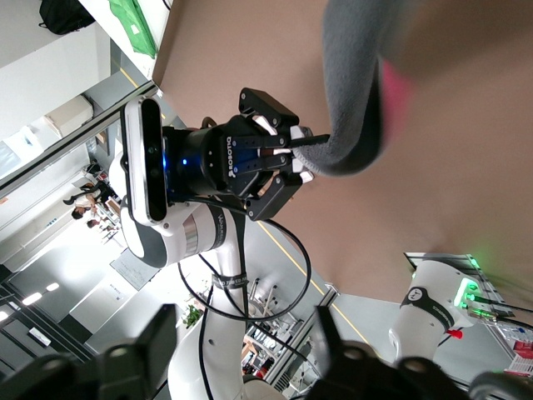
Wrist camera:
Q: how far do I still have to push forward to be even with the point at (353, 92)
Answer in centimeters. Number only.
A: 9.6
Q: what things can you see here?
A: robot arms, black grippers, a grey soft item, a brown surface, cables, a green item, people, ceiling lights
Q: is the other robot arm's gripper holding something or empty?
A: holding something
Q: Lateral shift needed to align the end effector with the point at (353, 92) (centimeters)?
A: 7.6 right
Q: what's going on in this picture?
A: a white robot arm with a black gripper is holding a grey, soft-looking item by a brown surface, with another robot arm and a few people in the background.
